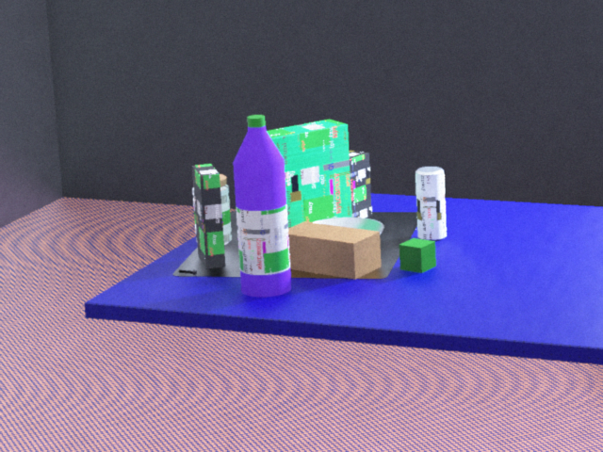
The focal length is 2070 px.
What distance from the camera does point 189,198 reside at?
25.696ft

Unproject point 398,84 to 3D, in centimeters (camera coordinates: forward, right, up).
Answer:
(734.9, 34.2, 50.3)

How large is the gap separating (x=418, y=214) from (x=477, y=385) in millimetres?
1986

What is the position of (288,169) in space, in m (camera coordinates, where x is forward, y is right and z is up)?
(3.878, -0.024, 0.105)

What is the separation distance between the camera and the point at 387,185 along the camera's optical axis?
7473 mm

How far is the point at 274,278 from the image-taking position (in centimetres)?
359.6

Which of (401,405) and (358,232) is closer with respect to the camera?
(358,232)

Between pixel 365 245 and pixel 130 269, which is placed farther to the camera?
pixel 130 269

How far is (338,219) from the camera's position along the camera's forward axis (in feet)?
12.940

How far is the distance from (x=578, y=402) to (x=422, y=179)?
193.0cm

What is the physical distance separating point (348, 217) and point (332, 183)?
7.3cm

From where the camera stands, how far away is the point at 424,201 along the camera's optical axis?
3.857 m

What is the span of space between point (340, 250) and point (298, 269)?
10.7 cm

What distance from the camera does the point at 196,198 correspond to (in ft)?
12.470

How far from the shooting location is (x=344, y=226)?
3.939 m

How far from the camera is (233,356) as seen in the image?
6.136 metres

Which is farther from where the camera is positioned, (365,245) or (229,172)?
(229,172)
